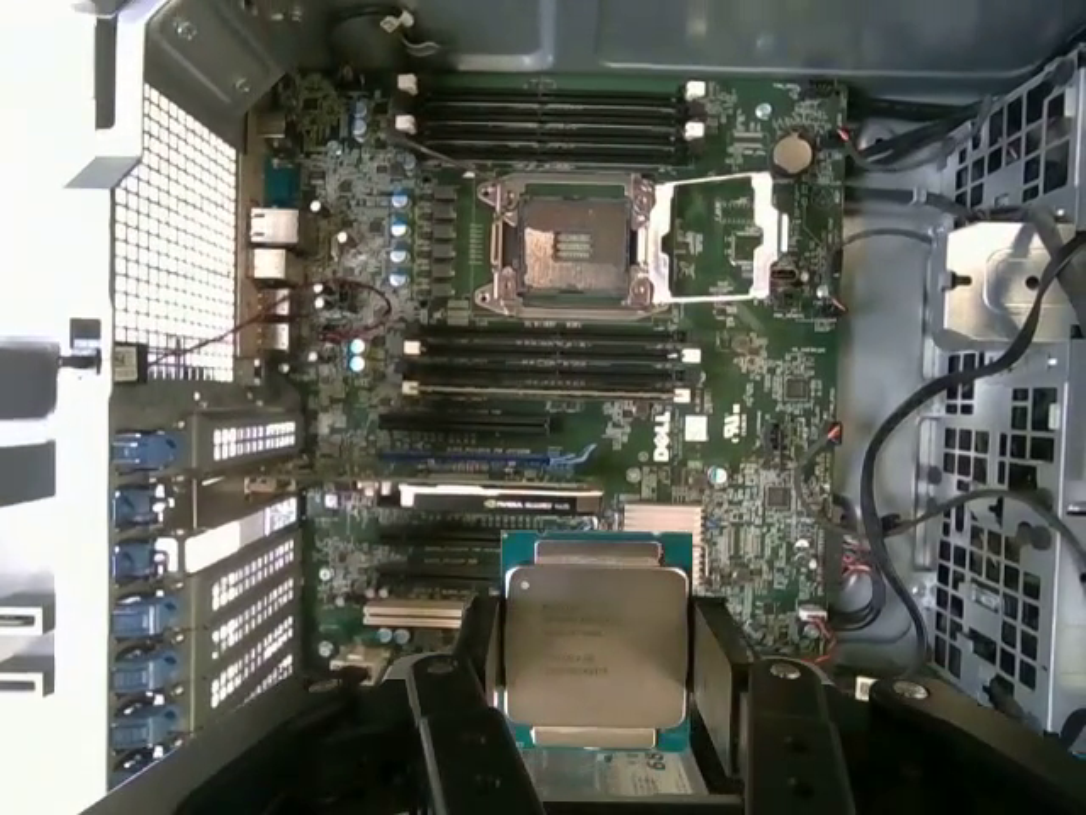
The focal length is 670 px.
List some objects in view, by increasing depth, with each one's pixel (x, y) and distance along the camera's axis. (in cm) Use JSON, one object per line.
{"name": "metal CPU socket", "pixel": [586, 646], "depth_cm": 15.7}
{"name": "black cable", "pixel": [1034, 503], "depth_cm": 28.8}
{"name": "metal CPU socket", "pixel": [569, 247], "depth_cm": 35.6}
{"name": "green motherboard", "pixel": [559, 303], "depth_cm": 35.8}
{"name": "black cable", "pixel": [861, 618], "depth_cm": 36.4}
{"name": "black cable", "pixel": [900, 146], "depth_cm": 36.8}
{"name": "black cable", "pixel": [854, 194], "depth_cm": 37.2}

